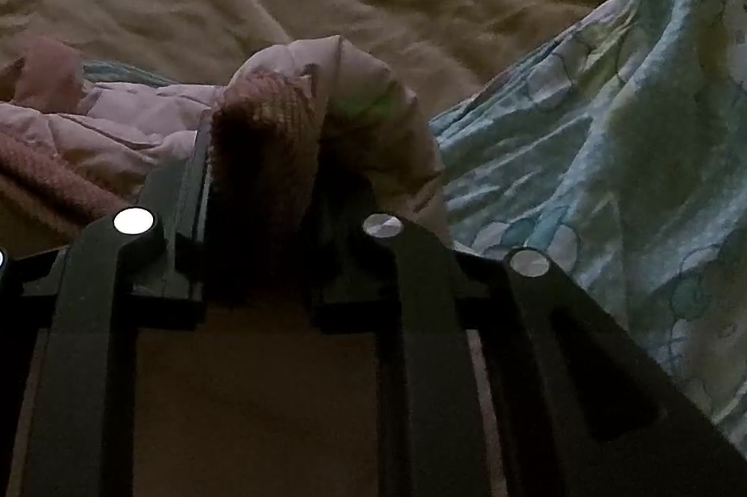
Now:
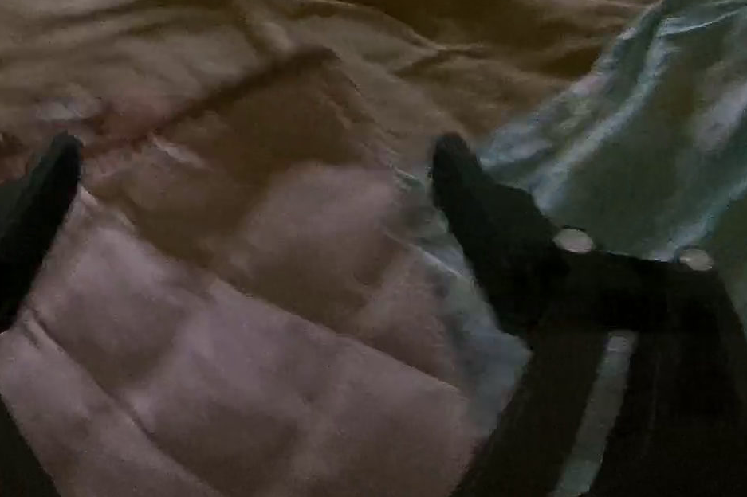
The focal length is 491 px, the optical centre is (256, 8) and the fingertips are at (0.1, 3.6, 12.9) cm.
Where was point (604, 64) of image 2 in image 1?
out of view
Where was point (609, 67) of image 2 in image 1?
out of view
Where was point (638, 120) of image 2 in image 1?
[675, 54]
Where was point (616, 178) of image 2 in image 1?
[659, 124]
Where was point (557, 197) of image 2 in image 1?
[598, 151]
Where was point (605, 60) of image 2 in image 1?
out of view
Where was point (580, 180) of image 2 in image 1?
[623, 128]
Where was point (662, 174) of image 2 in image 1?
[703, 119]
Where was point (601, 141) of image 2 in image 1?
[643, 79]
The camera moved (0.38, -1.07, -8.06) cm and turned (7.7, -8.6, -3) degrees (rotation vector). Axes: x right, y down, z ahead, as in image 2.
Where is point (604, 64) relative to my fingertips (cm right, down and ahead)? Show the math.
In image 1: out of view, so can't triangulate
Depth: about 26.0 cm
Right of the camera: about 22.8 cm
Down from the camera: about 3.7 cm
From the fingertips = (right, down, depth) - fingertips = (22.8, 3.7, 26.0) - (0.1, 3.6, 12.9) = (22.7, 0.1, 13.1) cm
If I closed now, would that point be between the fingertips? no
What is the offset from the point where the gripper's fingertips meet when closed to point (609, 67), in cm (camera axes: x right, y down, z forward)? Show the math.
In image 1: out of view, so can't triangulate
Depth: about 25.5 cm
Right of the camera: about 22.9 cm
Down from the camera: about 3.8 cm
From the fingertips = (right, down, depth) - fingertips = (22.9, 3.8, 25.5) - (0.1, 3.6, 12.9) = (22.8, 0.2, 12.6) cm
If I closed now, would that point be between the fingertips? no
